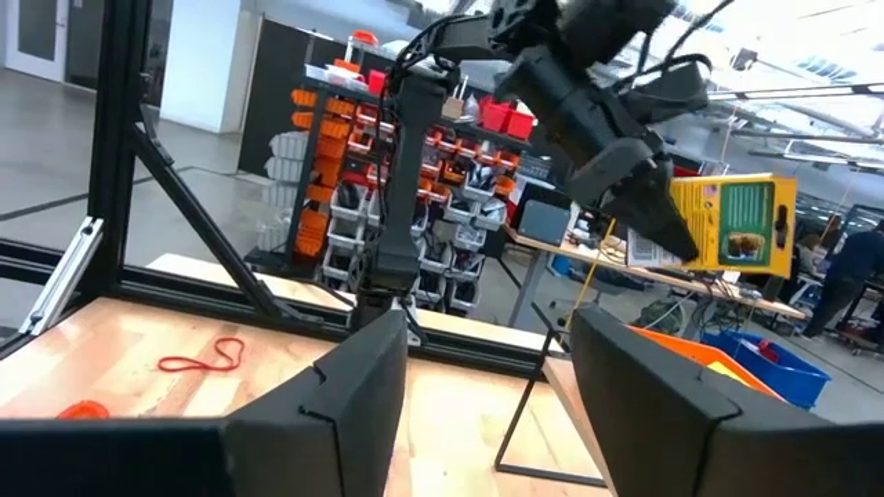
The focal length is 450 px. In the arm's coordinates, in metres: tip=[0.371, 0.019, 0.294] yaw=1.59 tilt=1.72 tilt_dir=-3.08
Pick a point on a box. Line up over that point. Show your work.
Box: at (735, 207)
Where the gripper would land: below the image
Gap right in the image ≈ 0.196 m
Gap up in the image ≈ 0.225 m
Image right, in the arm's axes = (cos(yaw), sin(yaw)) = (cos(1.59), sin(1.59)) = (-0.019, 1.000)
Image up, in the arm's axes = (-sin(yaw), cos(yaw)) = (-1.000, -0.019)
Move = gap right × image right + gap up × image up = 0.196 × (-0.019, 1.000) + 0.225 × (-1.000, -0.019) = (-0.229, 0.192) m
Goal = tip + move = (0.371, 0.019) + (-0.229, 0.192) = (0.142, 0.211) m
Distance to move = √((-0.229)² + 0.192²) = 0.299 m
Lined up to begin with (within 0.02 m)? 0.299 ≥ 0.02, so no
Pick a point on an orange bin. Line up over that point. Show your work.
Orange bin: at (707, 352)
Where the gripper would land: below the image
Gap right in the image ≈ 0.287 m
Gap up in the image ≈ 0.321 m
Image right, in the arm's axes = (cos(yaw), sin(yaw)) = (cos(1.59), sin(1.59)) = (-0.019, 1.000)
Image up, in the arm's axes = (-sin(yaw), cos(yaw)) = (-1.000, -0.019)
Move = gap right × image right + gap up × image up = 0.287 × (-0.019, 1.000) + 0.321 × (-1.000, -0.019) = (-0.326, 0.281) m
Goal = tip + move = (0.371, 0.019) + (-0.326, 0.281) = (0.045, 0.300) m
Distance to move = √((-0.326)² + 0.281²) = 0.430 m
Lined up to begin with (within 0.02 m)? 0.430 ≥ 0.02, so no
